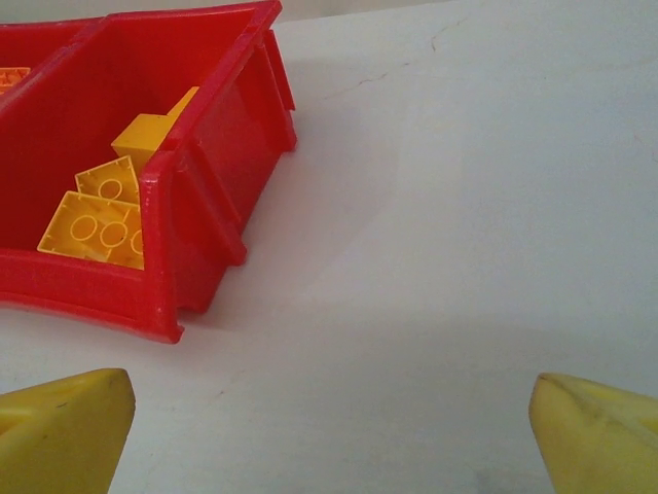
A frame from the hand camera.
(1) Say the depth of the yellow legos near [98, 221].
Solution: 19.6 centimeters.
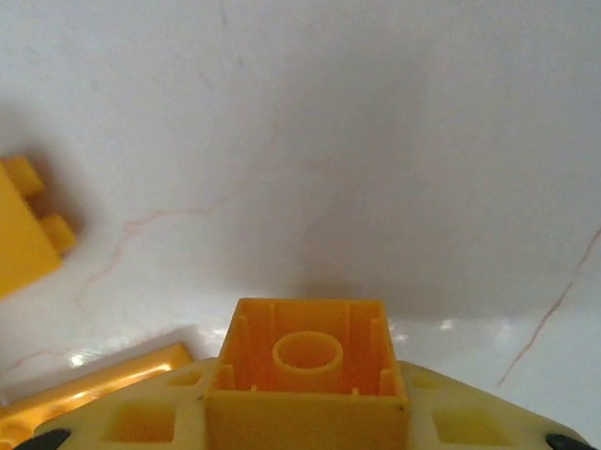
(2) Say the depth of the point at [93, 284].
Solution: 11.9 centimeters.
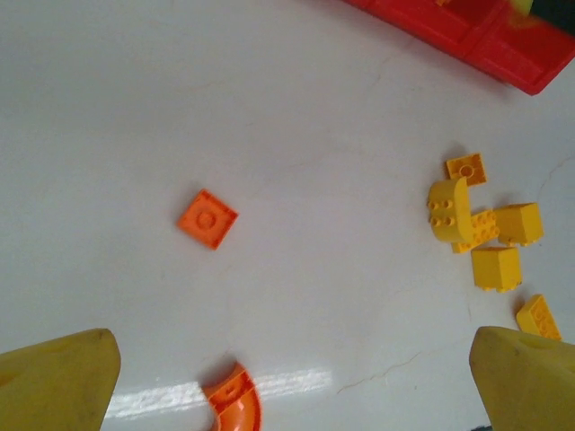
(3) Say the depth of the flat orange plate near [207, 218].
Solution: 24.9 centimeters.
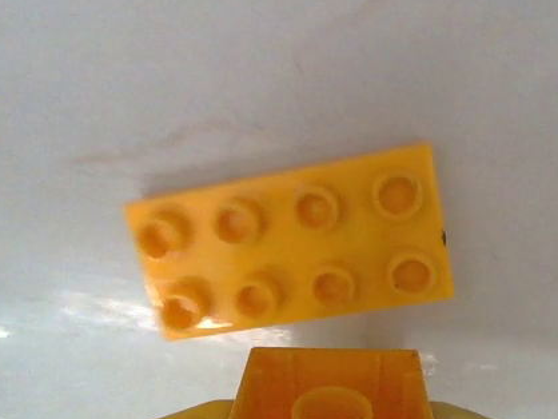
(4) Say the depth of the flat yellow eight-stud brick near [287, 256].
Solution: 10.5 centimeters.
